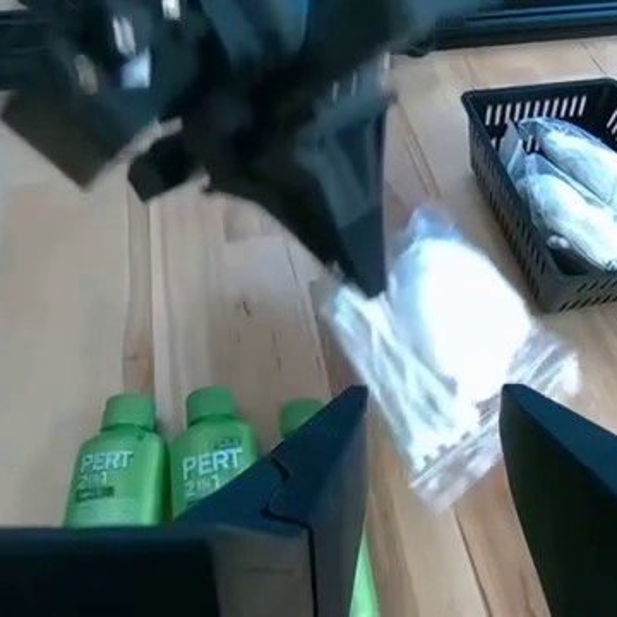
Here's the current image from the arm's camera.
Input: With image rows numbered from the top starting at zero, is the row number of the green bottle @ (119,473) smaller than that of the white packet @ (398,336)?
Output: no
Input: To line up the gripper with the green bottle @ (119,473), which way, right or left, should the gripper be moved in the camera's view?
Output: left
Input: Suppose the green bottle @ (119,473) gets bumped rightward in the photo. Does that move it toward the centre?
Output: yes
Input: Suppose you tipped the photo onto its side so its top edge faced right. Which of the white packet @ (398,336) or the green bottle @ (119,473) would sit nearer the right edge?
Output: the white packet
